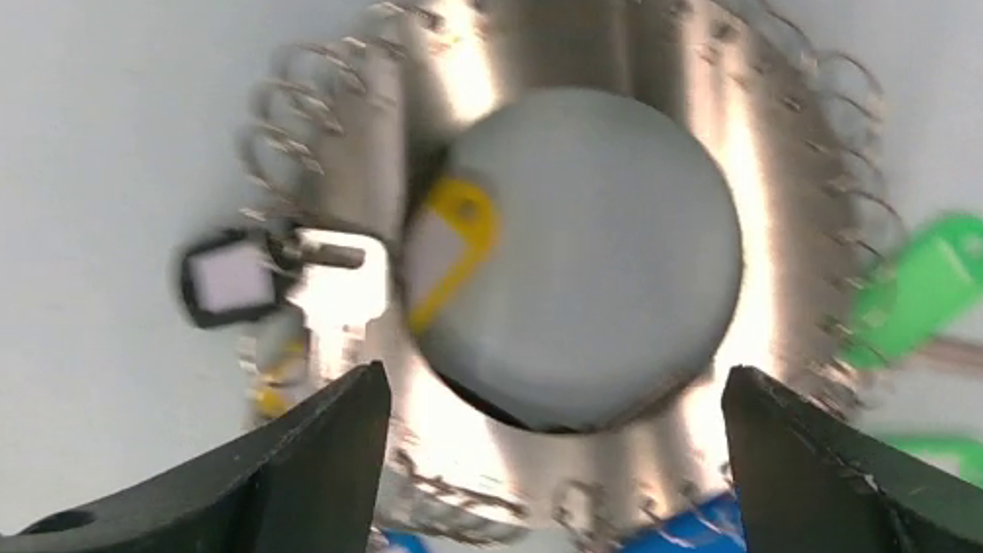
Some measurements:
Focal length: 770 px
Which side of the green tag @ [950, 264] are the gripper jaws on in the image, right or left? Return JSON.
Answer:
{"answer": "left"}
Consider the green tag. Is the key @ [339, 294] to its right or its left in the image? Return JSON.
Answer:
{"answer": "left"}
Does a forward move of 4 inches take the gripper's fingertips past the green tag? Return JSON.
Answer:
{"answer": true}
